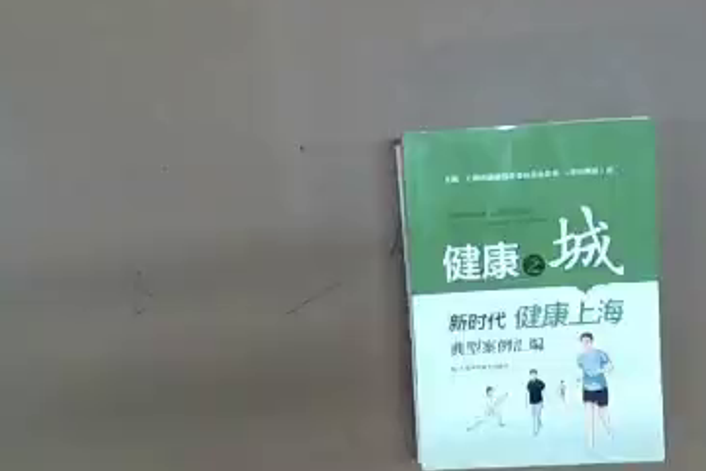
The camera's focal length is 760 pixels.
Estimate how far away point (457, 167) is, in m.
0.522
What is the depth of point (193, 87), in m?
0.559
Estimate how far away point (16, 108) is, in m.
0.561
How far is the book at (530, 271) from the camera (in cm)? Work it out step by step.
Actual size ≈ 23.9 cm
Endpoints: (524, 125), (540, 465)
Apparent size = √((540 − 524)² + (465 − 125)²) = 340 px
Depth = focal length × actual size ÷ apparent size = 760 × 23.9 ÷ 340 = 53.4 cm
